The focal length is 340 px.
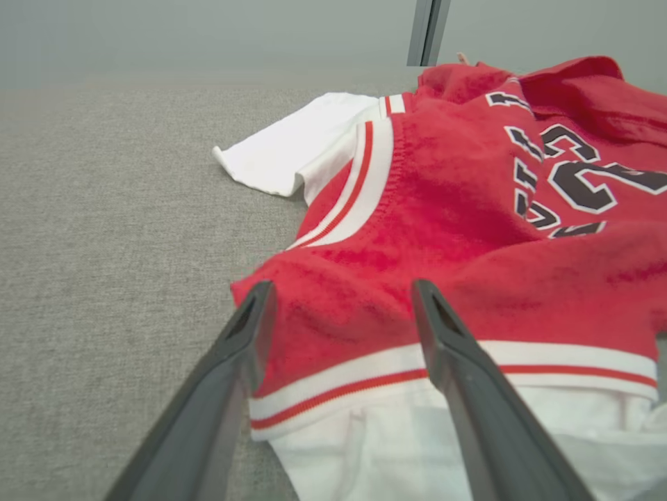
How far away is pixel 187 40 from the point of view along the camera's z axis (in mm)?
598

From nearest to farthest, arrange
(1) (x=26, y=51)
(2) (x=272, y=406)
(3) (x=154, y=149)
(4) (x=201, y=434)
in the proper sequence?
(4) (x=201, y=434) < (2) (x=272, y=406) < (3) (x=154, y=149) < (1) (x=26, y=51)

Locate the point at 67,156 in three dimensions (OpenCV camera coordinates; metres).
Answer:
(-0.171, -0.061, 0.225)

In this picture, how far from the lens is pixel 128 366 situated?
0.130 m

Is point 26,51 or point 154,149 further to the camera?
point 26,51

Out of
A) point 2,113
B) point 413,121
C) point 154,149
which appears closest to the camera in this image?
point 413,121

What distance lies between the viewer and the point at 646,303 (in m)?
0.140

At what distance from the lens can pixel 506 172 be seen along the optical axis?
0.485 feet

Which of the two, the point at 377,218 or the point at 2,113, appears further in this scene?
the point at 2,113

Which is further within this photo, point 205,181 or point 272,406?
point 205,181

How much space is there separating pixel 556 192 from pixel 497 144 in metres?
0.068

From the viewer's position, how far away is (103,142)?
0.236 meters

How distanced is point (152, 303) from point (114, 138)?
15.4cm

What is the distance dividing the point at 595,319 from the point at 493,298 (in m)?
0.046

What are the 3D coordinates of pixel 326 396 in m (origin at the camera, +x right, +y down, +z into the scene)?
(-0.002, 0.050, 0.114)

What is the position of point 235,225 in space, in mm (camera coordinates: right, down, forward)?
(-50, -13, 179)

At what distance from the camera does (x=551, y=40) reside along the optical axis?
0.657 m

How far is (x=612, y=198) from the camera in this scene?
0.183 m

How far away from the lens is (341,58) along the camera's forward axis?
640mm

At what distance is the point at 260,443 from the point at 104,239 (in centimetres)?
12.6

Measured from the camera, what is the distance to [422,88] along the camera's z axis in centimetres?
26.9

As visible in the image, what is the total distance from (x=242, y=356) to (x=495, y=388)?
5.4 centimetres

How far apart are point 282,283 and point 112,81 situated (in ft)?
1.101
